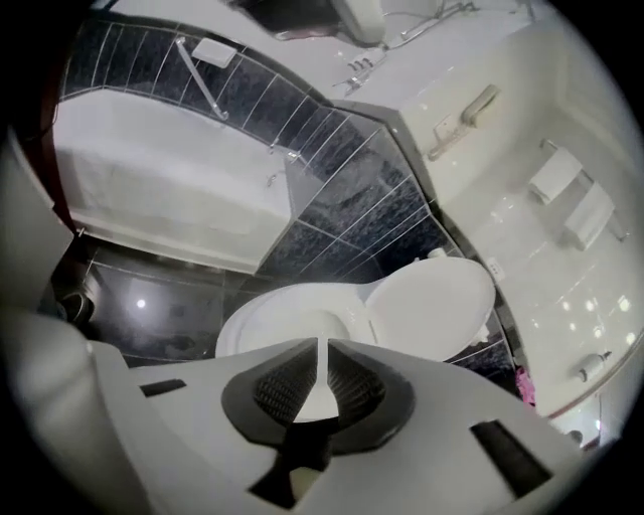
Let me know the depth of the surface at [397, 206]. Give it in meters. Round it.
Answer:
It's 0.61 meters away.
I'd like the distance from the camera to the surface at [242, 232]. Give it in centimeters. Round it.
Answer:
The surface at [242, 232] sits about 56 centimeters away.
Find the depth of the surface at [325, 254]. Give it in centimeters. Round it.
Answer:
Somewhere near 79 centimeters.
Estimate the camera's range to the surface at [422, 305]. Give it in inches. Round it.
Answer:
Roughly 18 inches from the viewpoint.
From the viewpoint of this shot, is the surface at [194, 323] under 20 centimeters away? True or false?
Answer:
false
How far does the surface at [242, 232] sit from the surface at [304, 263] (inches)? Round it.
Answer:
About 14 inches apart.
